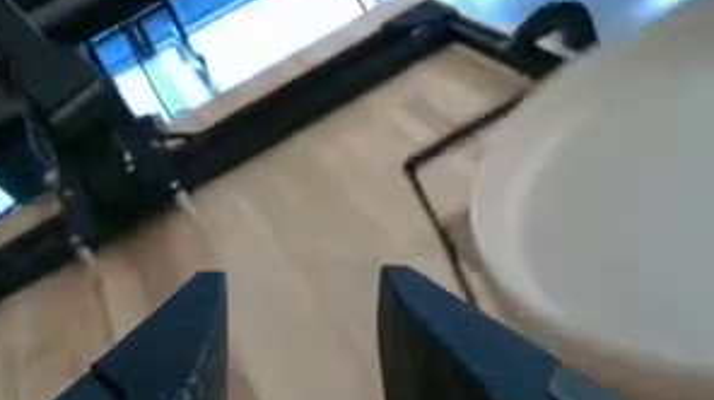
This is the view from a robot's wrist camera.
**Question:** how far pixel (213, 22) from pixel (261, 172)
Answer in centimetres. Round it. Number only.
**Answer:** 275

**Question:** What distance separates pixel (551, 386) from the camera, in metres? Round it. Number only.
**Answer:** 0.08

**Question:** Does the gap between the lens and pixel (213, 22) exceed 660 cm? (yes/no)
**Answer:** no

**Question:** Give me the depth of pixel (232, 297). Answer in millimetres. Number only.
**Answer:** 601

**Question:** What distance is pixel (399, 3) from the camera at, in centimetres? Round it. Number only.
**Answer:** 93

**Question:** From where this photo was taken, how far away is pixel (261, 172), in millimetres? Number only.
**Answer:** 737

